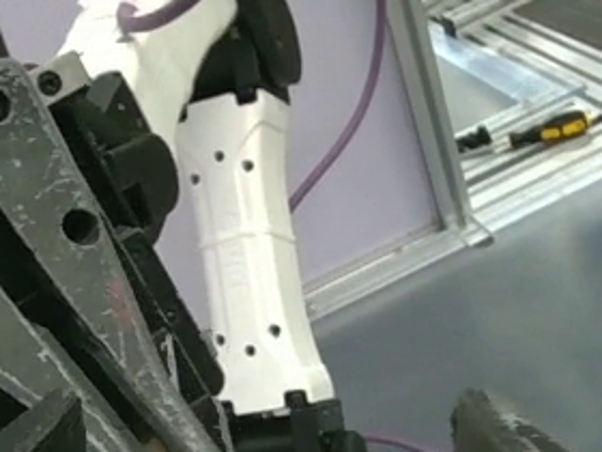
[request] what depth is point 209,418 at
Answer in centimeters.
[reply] Approximately 22.5 centimeters.
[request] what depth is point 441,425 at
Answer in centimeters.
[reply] Approximately 72.2 centimeters.
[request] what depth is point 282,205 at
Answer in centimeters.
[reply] Approximately 57.9 centimeters.
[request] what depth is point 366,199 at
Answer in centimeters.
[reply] Approximately 89.3 centimeters.
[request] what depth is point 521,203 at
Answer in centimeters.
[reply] Approximately 92.2 centimeters.
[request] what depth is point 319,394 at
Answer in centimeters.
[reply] Approximately 55.2 centimeters.
